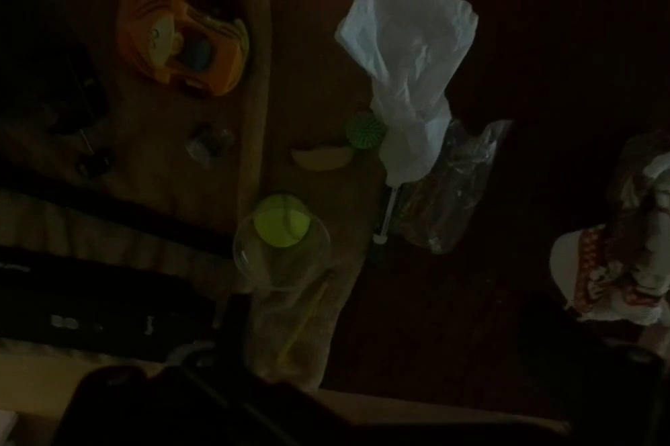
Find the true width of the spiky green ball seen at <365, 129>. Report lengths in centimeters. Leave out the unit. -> 4
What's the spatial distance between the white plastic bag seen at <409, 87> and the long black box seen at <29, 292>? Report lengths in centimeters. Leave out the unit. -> 45
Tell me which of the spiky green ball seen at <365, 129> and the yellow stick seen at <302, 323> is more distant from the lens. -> yellow stick
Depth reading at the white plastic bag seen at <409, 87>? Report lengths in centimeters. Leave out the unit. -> 46
